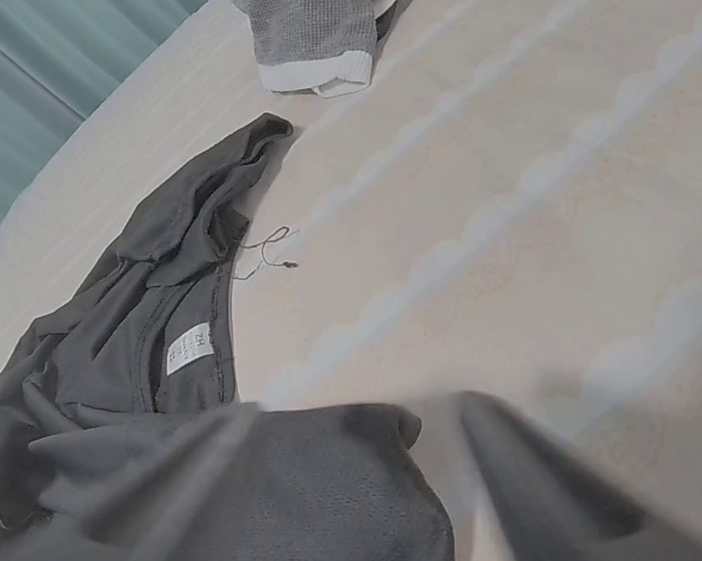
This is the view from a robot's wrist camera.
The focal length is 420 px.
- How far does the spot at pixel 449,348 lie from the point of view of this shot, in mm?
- 152 mm
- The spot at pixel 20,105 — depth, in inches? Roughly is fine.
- 50 in
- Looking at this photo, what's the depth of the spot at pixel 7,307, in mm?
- 562 mm
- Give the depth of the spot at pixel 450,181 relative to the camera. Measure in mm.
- 185 mm
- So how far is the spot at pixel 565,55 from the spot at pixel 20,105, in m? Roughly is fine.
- 1.85 m
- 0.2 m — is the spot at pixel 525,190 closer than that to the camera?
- yes
